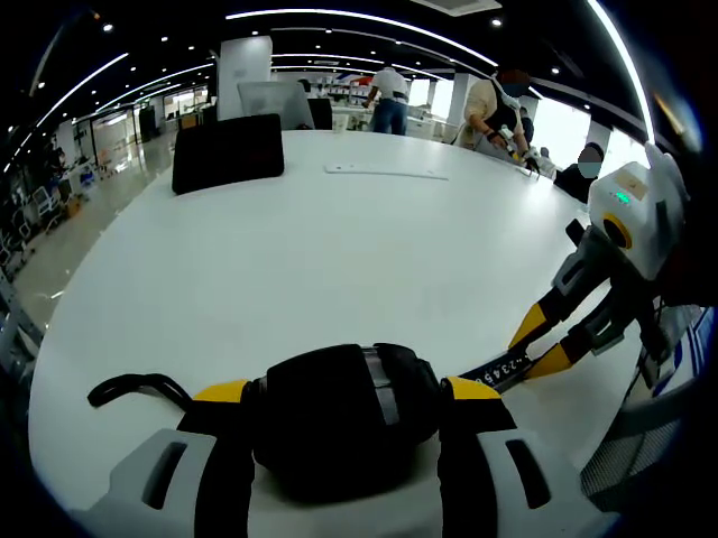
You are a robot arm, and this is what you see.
Estimate the camera's range to the black tape measure at pixel [342, 426]. I need it in centimetres.
approximately 6.5 cm
At what distance from the camera does point [194, 383] appear, in centimetres?
approximately 12.9 cm
How far off is point [306, 136] from whoever took this picture, in centimetres?
approximately 77.0 cm
i need the depth for point [304, 311]
I need it in centimetres.
approximately 19.4 cm
Point [488, 221] — depth, in centimetres?
approximately 37.7 cm
